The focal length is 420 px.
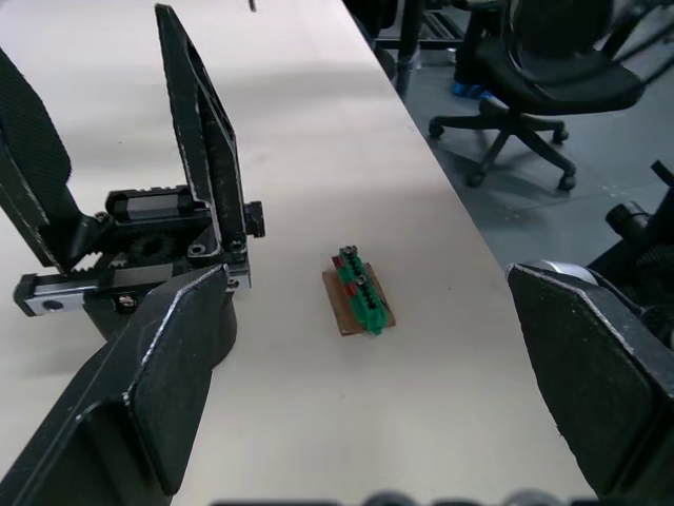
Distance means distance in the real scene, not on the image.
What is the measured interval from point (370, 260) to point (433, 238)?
4.3cm

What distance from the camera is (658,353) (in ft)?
0.200

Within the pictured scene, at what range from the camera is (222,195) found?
133 mm

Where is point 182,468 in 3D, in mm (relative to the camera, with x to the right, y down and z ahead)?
(-27, 38, 71)

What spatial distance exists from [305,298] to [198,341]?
136 mm

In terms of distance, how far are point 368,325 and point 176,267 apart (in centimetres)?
9.3

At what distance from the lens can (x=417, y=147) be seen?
32.0cm

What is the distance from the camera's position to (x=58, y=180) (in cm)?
12.9

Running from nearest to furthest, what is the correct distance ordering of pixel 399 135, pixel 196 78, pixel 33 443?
pixel 33 443
pixel 196 78
pixel 399 135

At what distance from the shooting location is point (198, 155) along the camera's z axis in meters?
0.120

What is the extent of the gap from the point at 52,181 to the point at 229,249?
5.7 centimetres

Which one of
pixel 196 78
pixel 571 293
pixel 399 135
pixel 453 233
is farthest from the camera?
pixel 399 135

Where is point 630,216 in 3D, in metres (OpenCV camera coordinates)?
(0.376, -0.044, 0.520)

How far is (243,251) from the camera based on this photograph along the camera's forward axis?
0.477ft

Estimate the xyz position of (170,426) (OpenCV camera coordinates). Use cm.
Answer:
(-2.7, 2.8, 6.7)

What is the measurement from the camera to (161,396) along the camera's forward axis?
0.065 m

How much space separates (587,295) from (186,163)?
106 millimetres

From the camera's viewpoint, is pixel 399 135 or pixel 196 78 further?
pixel 399 135

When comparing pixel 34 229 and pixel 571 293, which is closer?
pixel 571 293

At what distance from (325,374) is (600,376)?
133 mm

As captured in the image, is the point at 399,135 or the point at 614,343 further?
the point at 399,135

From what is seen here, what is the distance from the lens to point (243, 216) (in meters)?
0.141

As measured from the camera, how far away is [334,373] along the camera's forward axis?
7.35 inches
